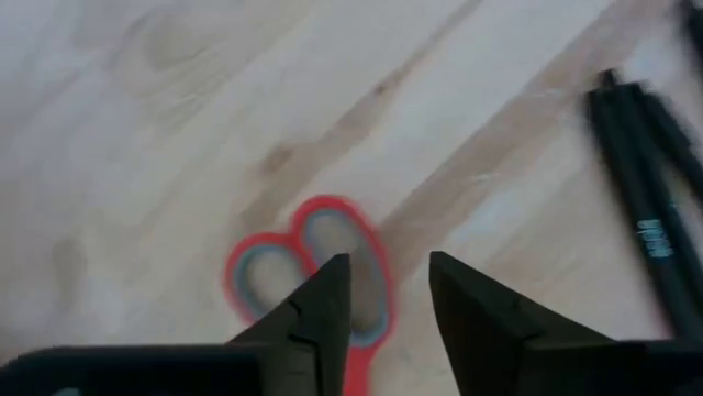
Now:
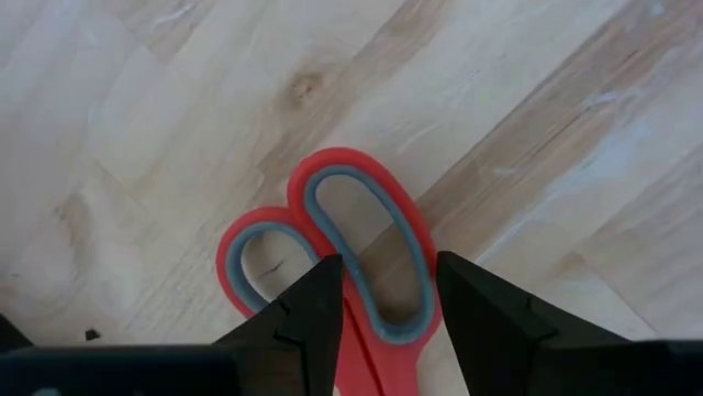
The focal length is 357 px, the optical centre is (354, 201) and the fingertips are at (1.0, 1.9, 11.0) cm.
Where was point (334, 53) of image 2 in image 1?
[303, 137]
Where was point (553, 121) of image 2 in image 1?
[449, 191]
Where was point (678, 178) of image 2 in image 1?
[528, 231]
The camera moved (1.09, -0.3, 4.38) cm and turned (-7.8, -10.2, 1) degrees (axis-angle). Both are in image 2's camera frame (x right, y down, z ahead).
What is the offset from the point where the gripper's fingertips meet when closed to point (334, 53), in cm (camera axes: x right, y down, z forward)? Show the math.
In image 1: (303, 137)
Lens distortion: small
Without the rotation = (303, 137) rotated by (7.8, 10.2, -1) degrees = (365, 86)
Parallax in y = 86 − 53 = 33 px
Pixels from centre = 86 − 201 = -115 px
Depth = (focal length × move down − pixels from centre × move ahead) / parallax = (357 × (-0.3) − (-115) × 4.38) / 33 = (-107.1 − (-503.7)) / 33 = 396.6 / 33 = 12.0 cm
Right of the camera = (x − centre x) × depth / focal length = (334 − 354) × 12.0 / 357 = -0.7 cm
Down from the camera = (y − centre y) × depth / focal length = (53 − 201) × 12.0 / 357 = -5.0 cm
Offset = (right, down, depth) − fingertips = (-0.7, -5.0, 12.0) − (1.0, 1.9, 11.0) = (-1.7, -6.9, 1.0) cm
Is that point where the fingertips would close? no
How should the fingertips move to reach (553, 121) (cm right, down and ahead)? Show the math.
In image 1: (449, 191)
Lens distortion: small, but the shift is too small to rely on once the turn is undone
Depth ≈ 11.3 cm
Right of the camera = (x − centre x) × depth / focal length = (553 − 354) × 11.3 / 357 = 6.3 cm
Down from the camera = (y − centre y) × depth / focal length = (121 − 201) × 11.3 / 357 = -2.5 cm
Offset = (right, down, depth) − fingertips = (6.3, -2.5, 11.3) − (1.0, 1.9, 11.0) = (5.3, -4.4, 0.3) cm
Is that point where the fingertips would close? no
